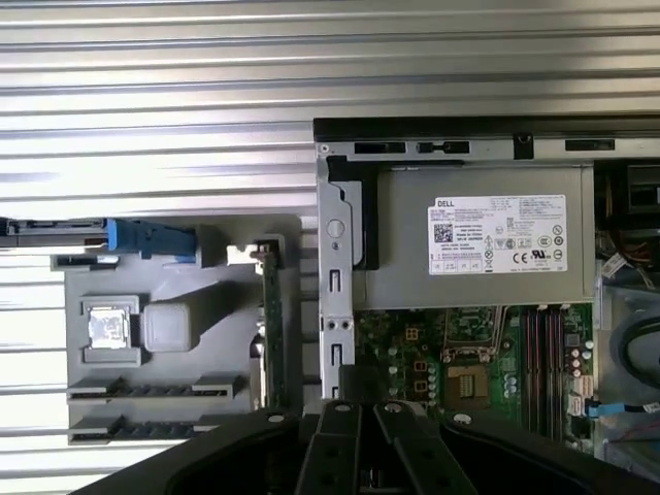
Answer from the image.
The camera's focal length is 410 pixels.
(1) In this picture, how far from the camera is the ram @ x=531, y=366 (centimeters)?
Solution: I'd estimate 36.5 cm.
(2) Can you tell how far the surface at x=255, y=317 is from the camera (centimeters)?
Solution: Its depth is about 37.0 cm.
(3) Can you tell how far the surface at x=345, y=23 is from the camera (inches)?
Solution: 14.8 in or so.
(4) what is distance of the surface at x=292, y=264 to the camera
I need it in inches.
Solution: About 14.8 in from the camera.
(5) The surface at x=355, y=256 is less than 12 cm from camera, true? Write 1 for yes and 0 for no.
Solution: 0
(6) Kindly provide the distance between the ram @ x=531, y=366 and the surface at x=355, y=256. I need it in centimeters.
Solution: About 25.0 cm, straight-line.
